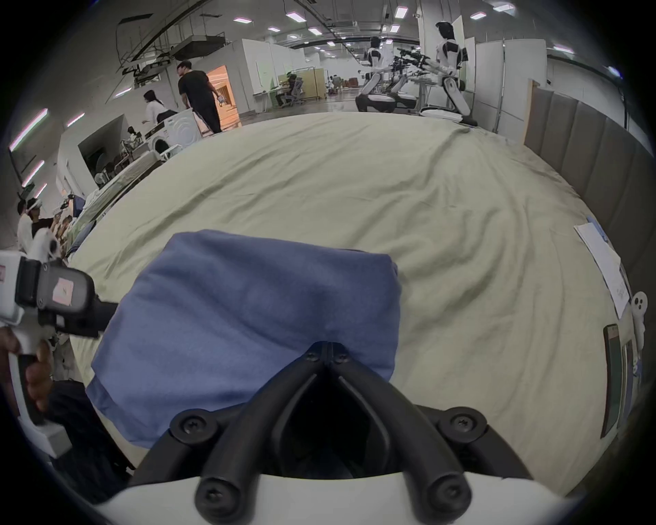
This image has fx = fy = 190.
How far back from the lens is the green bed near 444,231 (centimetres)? 17.7 centimetres
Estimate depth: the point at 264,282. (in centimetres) 13.0 centimetres
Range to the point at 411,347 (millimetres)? 117 millimetres
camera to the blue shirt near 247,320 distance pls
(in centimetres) 12.6 centimetres
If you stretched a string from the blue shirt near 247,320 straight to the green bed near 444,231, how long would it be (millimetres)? 198 millimetres
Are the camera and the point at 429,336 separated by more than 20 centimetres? no
